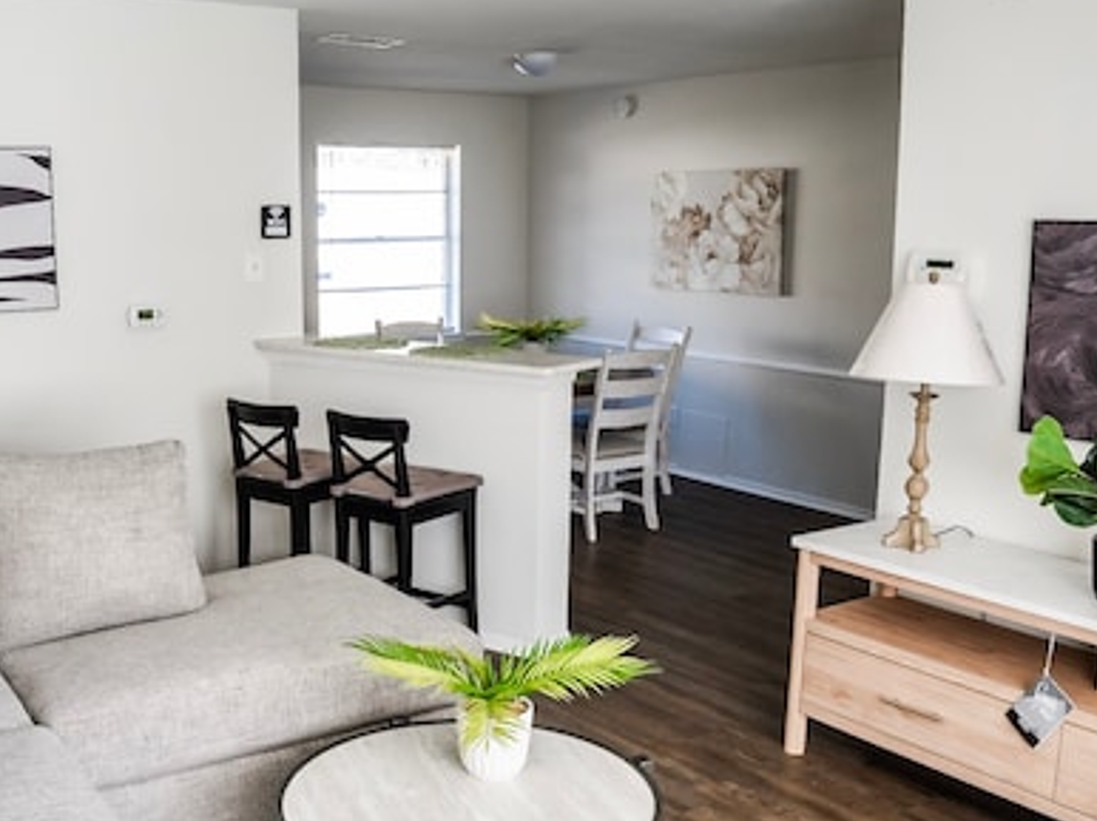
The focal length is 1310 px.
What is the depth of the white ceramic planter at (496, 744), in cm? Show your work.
Edge pixels: (517, 706), (516, 777)
True size ≈ 14.1 cm
Size in pixels = √((517 - 516)² + (777 - 706)²) = 71 px
Depth = focal length · true size / size in pixels = 1310 · 14.1 / 71 = 260.2 cm
